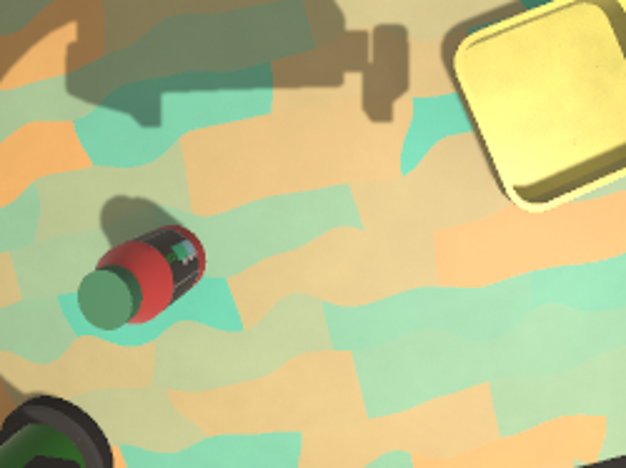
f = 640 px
### How far back from the lens is the bottle at pixel (141, 279) (centimetres)?
31.2 cm

### Tell me the distance from the camera to the tray at pixel (564, 98). Answer in centimetres.
34.8 cm

### How far would I have to move to get from the surface at (549, 96) to the bottle at pixel (141, 279) in a straight line (centimetres)?
24.8 cm

### Let me know the depth of the surface at (394, 444). Answer in centimetres.
40.0 cm

### How far are the tray at pixel (564, 98) and the surface at (394, 444) from each other (centimetres)?
24.2 cm

